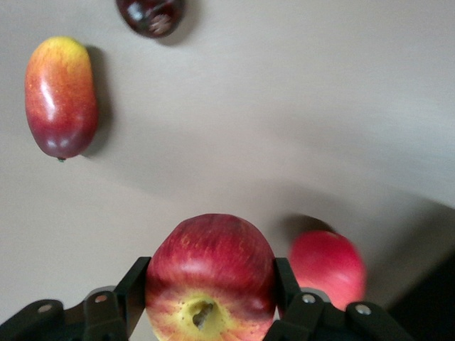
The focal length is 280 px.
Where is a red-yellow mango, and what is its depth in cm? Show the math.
Pixel: (60, 96)
Edge pixels: (51, 37), (68, 157)
Size in pixels = sqrt((68 - 51)**2 + (157 - 37)**2) = 121 px
Real size ~ 11.5 cm
Distance from the camera = focal length * real size / size in pixels = 280 * 11.5 / 121 = 26.6 cm
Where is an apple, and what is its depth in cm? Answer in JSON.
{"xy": [211, 273], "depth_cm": 12.5}
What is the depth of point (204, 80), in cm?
28.3
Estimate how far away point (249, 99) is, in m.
0.28
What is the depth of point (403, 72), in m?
0.26
